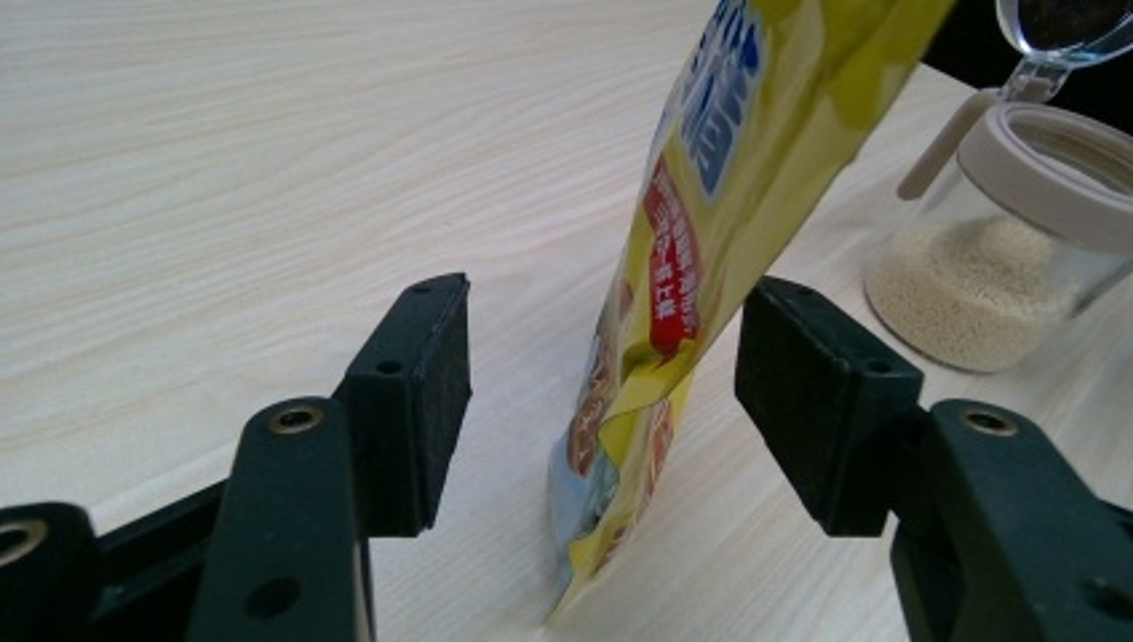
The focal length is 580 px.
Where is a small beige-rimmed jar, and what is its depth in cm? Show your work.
Location: (1008, 250)
Edges: (957, 366), (1067, 113)
Apparent size = √((1067 − 957)² + (366 − 113)²) = 276 px
Real size ≈ 11.6 cm
Distance = focal length × real size ÷ apparent size = 580 × 11.6 ÷ 276 = 24.4 cm
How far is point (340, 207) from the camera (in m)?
0.27
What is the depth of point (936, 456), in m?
0.07
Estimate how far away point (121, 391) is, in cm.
18.8
